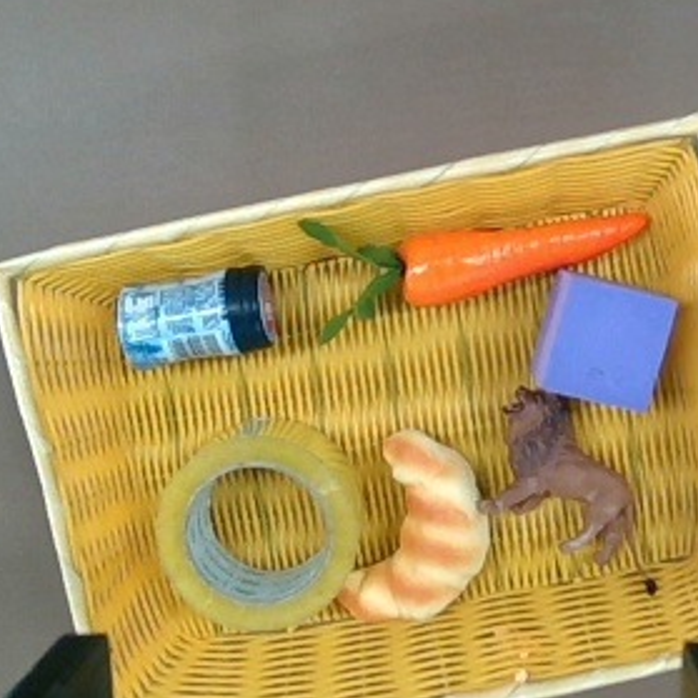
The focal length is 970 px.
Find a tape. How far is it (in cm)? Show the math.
Position in the image: (186, 559)
Opposite edges: (258, 421), (258, 631)
Size in the image = 631 - 421 = 210 px
Physical size ≈ 11.8 cm
Depth = focal length × physical size / size in the image = 970 × 11.8 / 210 = 54.5 cm
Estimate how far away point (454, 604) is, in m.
0.58
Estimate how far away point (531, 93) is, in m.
0.56
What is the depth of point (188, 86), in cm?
55.8
